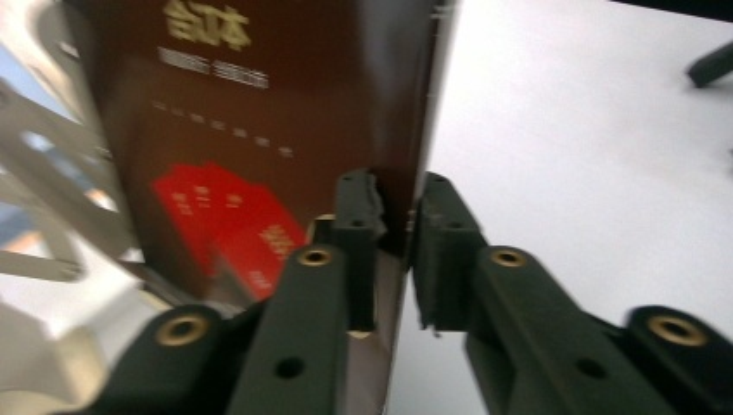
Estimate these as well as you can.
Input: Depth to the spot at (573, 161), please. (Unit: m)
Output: 0.289m
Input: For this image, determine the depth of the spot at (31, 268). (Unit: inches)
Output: 9.0in
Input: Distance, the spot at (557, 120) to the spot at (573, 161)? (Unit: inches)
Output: 1.9in
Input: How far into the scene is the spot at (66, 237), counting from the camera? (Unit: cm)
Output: 23.9cm
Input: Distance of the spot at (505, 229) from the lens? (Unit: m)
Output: 0.261m
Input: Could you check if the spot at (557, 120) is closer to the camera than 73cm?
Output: yep
